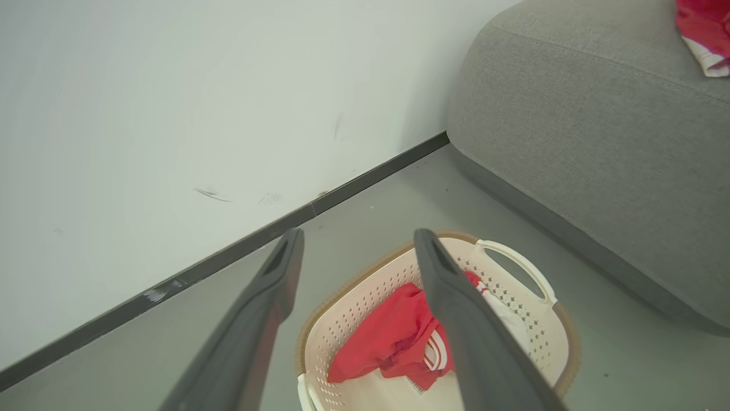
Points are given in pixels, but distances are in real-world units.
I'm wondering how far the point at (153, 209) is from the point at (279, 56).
My estimate is 31.2 cm.
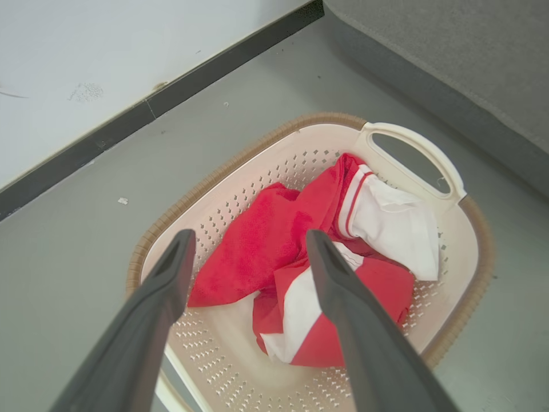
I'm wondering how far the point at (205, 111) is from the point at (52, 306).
My estimate is 38.3 cm.
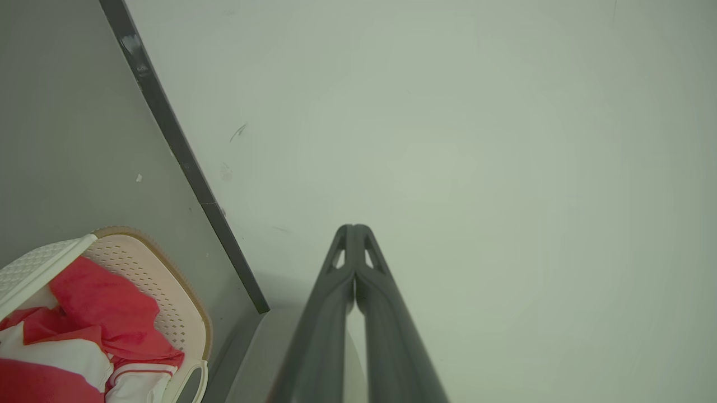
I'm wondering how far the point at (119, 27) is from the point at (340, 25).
My estimate is 40.5 cm.
